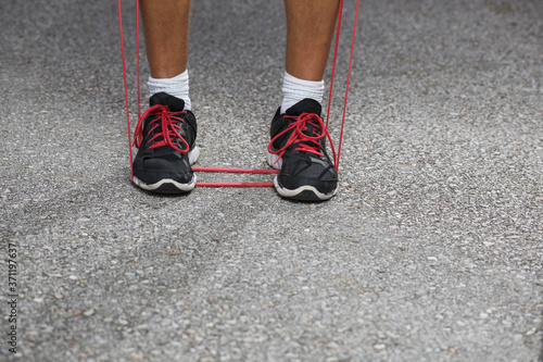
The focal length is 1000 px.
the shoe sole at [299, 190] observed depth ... 1.6 m.
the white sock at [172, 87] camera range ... 1.7 m.
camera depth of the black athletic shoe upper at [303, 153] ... 1.7 m.
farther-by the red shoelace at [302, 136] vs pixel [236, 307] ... 0.3 m.
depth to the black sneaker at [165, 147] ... 1.6 m.
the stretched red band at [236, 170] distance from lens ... 1.7 m.
